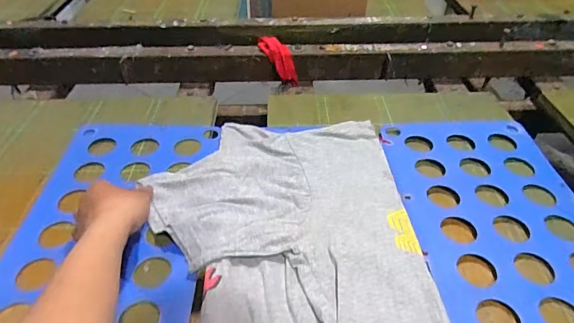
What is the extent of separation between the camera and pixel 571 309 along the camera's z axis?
400 millimetres

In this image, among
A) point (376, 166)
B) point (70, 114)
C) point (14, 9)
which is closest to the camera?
point (376, 166)

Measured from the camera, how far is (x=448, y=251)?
448mm

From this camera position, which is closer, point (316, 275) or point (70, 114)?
point (316, 275)

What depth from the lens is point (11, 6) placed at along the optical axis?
1.03 metres

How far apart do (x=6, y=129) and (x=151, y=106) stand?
0.21 m

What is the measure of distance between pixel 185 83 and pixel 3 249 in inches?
16.28

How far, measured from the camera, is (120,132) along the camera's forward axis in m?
0.62

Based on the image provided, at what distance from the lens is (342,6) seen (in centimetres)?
93.5

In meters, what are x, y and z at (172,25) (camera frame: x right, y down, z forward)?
(-0.238, -0.283, 0.845)

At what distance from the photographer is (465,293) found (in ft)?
1.35

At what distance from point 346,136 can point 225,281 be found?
0.917 ft

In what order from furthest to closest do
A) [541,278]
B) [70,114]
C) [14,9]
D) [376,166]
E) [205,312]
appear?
[14,9]
[70,114]
[376,166]
[541,278]
[205,312]

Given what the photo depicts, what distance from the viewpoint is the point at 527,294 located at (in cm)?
41.1

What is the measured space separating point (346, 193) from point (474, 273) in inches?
6.42

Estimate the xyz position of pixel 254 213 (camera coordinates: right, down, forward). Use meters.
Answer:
(-0.037, 0.060, 0.470)

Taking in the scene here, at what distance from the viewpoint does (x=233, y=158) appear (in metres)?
0.54

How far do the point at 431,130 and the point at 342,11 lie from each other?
452 millimetres

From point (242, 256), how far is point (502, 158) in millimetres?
390

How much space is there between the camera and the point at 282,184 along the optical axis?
20.05 inches

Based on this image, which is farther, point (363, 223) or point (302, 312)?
point (363, 223)

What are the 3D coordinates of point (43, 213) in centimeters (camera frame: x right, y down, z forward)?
(-29.7, 6.3, 49.6)

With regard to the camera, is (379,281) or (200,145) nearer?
(379,281)
